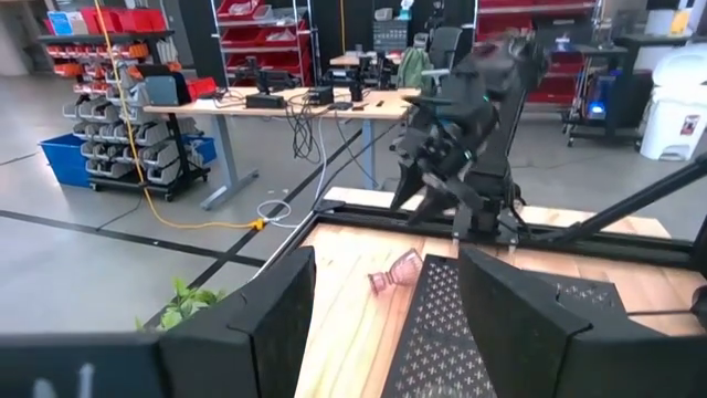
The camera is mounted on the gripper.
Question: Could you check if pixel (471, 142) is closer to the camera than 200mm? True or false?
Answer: False.

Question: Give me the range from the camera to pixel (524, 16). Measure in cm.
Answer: Pixel (524, 16) appears at a camera distance of 421.6cm.

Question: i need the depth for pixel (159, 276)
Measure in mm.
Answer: The camera sees pixel (159, 276) at a depth of 2172mm.

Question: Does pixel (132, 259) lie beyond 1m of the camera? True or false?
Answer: True.

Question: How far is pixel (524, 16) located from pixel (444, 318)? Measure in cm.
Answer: The distance of pixel (524, 16) from pixel (444, 318) is about 487.7cm.

